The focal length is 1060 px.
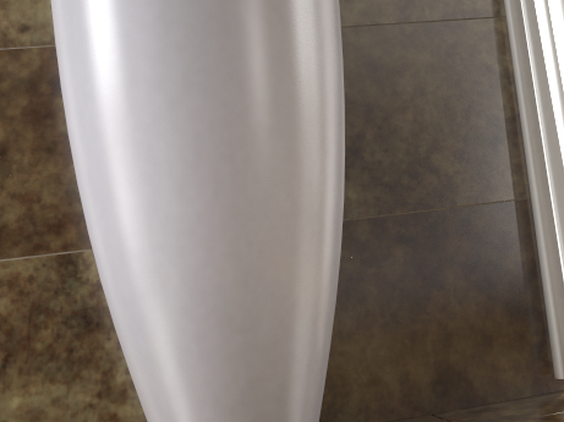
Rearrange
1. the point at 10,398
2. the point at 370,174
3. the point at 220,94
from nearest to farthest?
the point at 220,94 < the point at 10,398 < the point at 370,174

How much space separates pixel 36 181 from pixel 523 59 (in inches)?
35.9

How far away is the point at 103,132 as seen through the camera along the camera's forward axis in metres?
1.52

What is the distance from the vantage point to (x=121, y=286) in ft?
5.10

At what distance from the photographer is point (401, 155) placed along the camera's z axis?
1965 mm

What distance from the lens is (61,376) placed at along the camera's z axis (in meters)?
1.84

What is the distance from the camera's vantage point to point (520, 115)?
1.98m

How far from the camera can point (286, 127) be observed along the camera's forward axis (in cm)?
151

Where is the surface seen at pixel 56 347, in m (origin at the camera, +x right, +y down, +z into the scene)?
(-0.37, 0.22, 1.84)

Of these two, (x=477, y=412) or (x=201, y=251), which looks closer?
(x=201, y=251)

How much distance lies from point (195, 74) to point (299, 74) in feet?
0.51

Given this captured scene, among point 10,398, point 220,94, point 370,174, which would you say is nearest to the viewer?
point 220,94

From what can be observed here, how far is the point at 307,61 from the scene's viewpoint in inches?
60.4

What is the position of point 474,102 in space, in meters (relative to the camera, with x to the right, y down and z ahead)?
(0.37, -0.21, 2.00)

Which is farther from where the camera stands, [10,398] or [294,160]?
[10,398]

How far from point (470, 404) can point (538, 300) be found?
0.75 ft

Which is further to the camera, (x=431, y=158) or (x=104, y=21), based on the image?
(x=431, y=158)

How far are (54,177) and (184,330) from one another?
475mm

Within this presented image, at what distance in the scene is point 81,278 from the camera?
1.85 m

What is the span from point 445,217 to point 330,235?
0.45 metres

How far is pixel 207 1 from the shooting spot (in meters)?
1.46

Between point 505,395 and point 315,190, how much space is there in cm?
67

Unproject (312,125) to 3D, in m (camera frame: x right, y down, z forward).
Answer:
(0.04, -0.12, 1.54)
